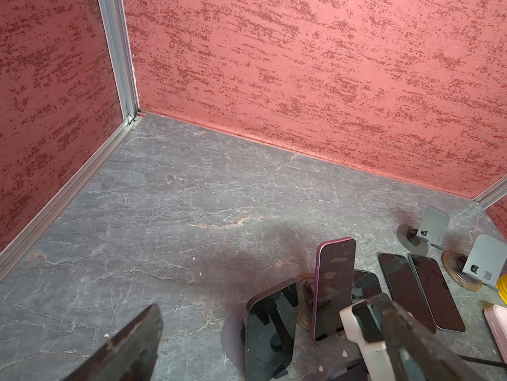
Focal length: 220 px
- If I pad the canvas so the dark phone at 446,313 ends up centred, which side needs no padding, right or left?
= left
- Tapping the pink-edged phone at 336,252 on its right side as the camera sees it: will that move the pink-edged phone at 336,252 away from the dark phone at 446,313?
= yes
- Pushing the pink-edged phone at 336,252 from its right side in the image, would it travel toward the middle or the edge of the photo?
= the middle
